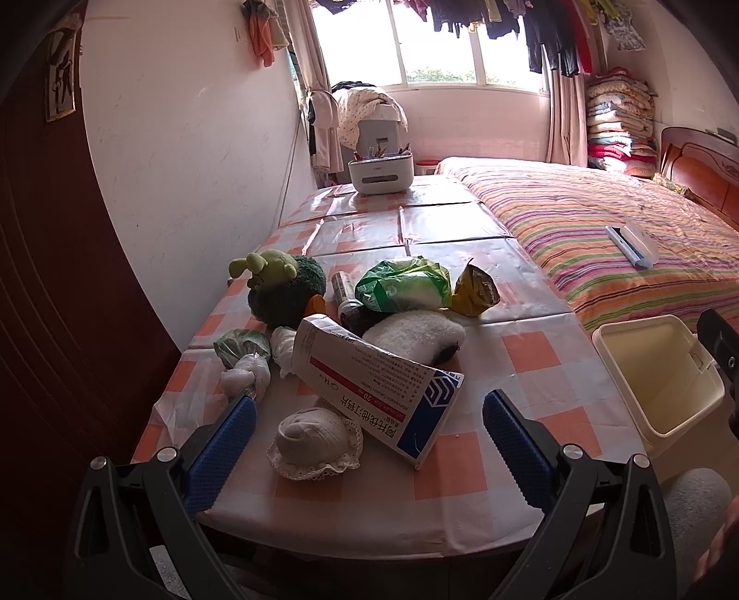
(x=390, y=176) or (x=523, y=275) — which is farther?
(x=390, y=176)

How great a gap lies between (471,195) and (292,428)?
788 millimetres

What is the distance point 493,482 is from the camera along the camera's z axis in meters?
0.175

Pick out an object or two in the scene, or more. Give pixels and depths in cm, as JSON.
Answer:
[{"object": "medicine box", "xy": [374, 392], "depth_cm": 21.5}]

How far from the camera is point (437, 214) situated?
2.103 feet

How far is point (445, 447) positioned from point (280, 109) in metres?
1.526

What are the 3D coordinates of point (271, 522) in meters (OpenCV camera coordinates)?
(-0.078, 0.166, 0.170)

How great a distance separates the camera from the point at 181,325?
0.581 metres

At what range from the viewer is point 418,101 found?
6.813 ft

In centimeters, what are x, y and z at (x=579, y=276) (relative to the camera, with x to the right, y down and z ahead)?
(35.2, -6.2, 37.6)

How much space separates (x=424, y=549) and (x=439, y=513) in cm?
3.1

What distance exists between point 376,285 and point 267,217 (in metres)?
0.931

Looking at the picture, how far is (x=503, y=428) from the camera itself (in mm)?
91

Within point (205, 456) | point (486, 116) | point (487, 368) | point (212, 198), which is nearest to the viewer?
point (205, 456)

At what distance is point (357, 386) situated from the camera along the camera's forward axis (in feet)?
0.735

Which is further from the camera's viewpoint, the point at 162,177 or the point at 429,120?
the point at 429,120

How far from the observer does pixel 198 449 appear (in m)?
0.072

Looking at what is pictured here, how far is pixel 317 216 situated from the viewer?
2.511 ft
